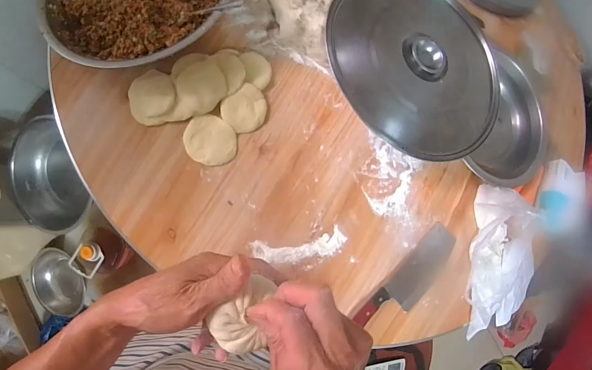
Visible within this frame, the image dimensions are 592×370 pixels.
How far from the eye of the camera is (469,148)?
2.239 feet

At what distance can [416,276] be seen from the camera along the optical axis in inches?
28.06

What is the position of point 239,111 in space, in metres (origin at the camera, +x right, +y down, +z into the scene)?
(-0.098, -0.133, 0.680)

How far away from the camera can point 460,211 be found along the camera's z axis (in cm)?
73.8

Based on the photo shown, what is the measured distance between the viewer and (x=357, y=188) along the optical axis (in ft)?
2.322

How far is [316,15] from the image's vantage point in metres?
0.638

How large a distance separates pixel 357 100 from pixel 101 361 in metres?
0.535

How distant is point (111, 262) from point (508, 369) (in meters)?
1.786

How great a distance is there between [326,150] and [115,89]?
1.354 feet

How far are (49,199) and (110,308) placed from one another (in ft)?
3.182

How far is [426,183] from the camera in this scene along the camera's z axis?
0.731m

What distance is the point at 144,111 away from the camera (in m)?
0.655

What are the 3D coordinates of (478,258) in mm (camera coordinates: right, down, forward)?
(368, 129, 683)

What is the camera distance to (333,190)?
70.1 cm

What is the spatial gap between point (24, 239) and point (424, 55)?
1.398m

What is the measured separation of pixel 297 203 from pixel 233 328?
0.409 metres

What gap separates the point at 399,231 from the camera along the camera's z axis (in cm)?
71.5

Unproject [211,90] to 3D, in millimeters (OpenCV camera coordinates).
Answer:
(-146, -172, 661)
